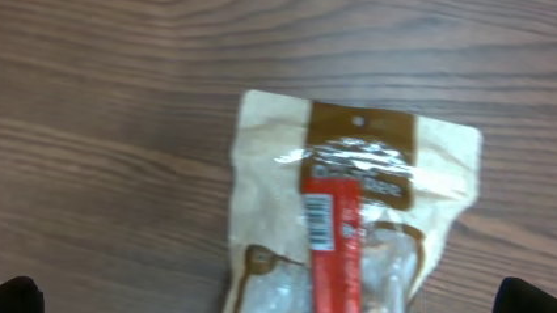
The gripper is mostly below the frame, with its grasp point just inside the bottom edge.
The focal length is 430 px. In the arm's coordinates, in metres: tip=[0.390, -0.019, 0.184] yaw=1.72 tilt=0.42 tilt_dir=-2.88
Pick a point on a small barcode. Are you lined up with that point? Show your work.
Small barcode: pixel (316, 201)
Where the gripper would land: (271, 195)
Gap right in the image ≈ 0.027 m
Gap up in the image ≈ -0.001 m
Image right, in the arm's axes = (cos(yaw), sin(yaw)) = (cos(1.72), sin(1.72)) = (-0.149, 0.989)
Image up, in the arm's axes = (-sin(yaw), cos(yaw)) = (-0.989, -0.149)
Move = gap right * image right + gap up * image up = 0.027 * (-0.149, 0.989) + (-0.001) * (-0.989, -0.149) = (-0.003, 0.027) m
New position = tip + move = (0.390, -0.019) + (-0.003, 0.027) = (0.387, 0.008) m
Length of the move = sqrt((-0.003)^2 + 0.027^2) = 0.027 m
Lined up (within 0.02 m)? 0.027 >= 0.02, so no
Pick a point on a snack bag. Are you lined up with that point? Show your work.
Snack bag: pixel (357, 177)
Where the gripper would land: (271, 195)
Gap right in the image ≈ 0.051 m
Gap up in the image ≈ 0.012 m
Image right, in the arm's axes = (cos(yaw), sin(yaw)) = (cos(1.72), sin(1.72)) = (-0.149, 0.989)
Image up, in the arm's axes = (-sin(yaw), cos(yaw)) = (-0.989, -0.149)
Move = gap right * image right + gap up * image up = 0.051 * (-0.149, 0.989) + 0.012 * (-0.989, -0.149) = (-0.019, 0.049) m
New position = tip + move = (0.390, -0.019) + (-0.019, 0.049) = (0.371, 0.030) m
Length of the move = sqrt((-0.019)^2 + 0.049^2) = 0.053 m
Lined up (within 0.02 m)? 0.053 >= 0.02, so no
